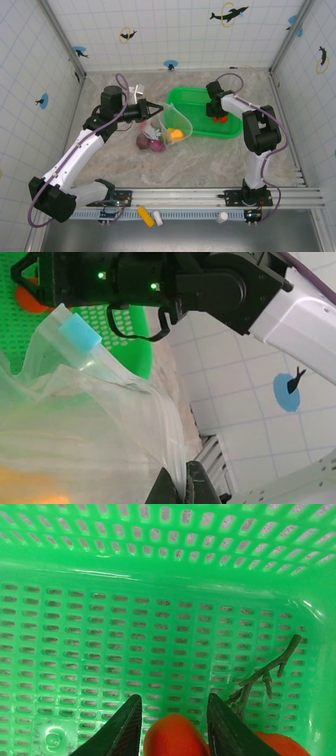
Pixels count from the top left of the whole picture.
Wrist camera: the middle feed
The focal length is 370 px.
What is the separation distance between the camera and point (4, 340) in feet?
1.348

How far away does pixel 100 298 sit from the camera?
35.0 cm

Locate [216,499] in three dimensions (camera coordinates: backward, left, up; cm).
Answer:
(-7.4, -1.0, -2.4)

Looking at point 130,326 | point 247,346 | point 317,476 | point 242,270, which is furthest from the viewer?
point 247,346

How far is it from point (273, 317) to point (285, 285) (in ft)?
0.091

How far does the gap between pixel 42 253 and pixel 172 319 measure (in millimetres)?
139

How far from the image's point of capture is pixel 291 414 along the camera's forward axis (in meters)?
0.761

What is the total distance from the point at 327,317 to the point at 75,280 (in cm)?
23.3

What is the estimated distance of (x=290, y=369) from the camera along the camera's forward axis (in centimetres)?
73.6

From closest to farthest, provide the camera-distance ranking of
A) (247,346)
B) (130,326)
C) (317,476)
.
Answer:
(317,476)
(130,326)
(247,346)

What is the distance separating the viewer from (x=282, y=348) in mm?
309

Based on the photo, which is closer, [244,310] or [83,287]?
[244,310]

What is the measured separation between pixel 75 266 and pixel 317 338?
23.3cm

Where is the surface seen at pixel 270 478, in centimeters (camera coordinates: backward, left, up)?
(-82.0, -22.7, -22.2)

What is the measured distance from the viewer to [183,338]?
2.689 feet

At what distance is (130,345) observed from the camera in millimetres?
496

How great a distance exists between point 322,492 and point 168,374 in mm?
393

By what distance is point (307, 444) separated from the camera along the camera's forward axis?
30.07 inches

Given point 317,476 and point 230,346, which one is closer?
point 317,476

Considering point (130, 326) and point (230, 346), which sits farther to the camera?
point (230, 346)

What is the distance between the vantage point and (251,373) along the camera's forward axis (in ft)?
2.538

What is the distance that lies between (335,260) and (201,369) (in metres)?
0.350

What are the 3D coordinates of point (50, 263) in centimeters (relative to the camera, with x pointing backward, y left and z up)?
(-33.6, 11.0, 10.6)
